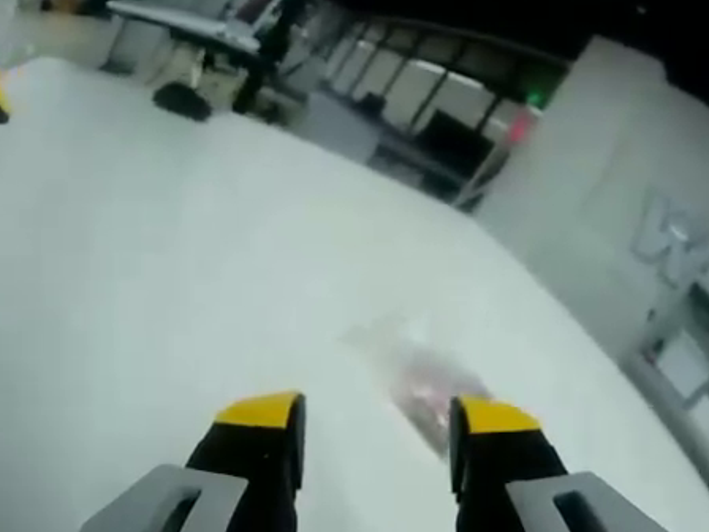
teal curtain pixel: not in frame
